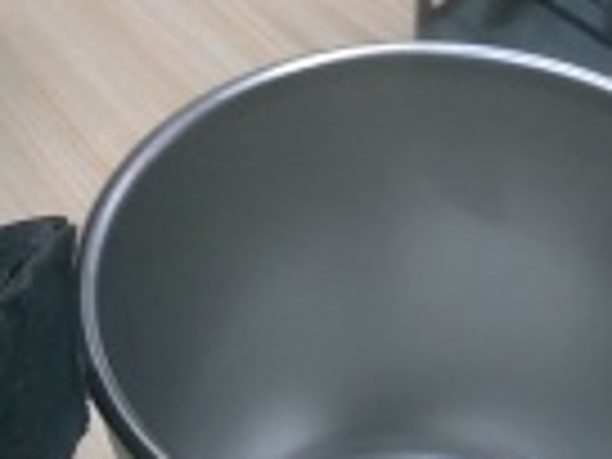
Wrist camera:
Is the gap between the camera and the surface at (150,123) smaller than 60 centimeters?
yep
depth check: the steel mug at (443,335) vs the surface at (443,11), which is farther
the surface at (443,11)
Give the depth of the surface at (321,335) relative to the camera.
~16.8 centimeters
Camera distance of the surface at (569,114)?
~14.4 centimeters
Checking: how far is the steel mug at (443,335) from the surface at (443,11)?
~16.9 centimeters
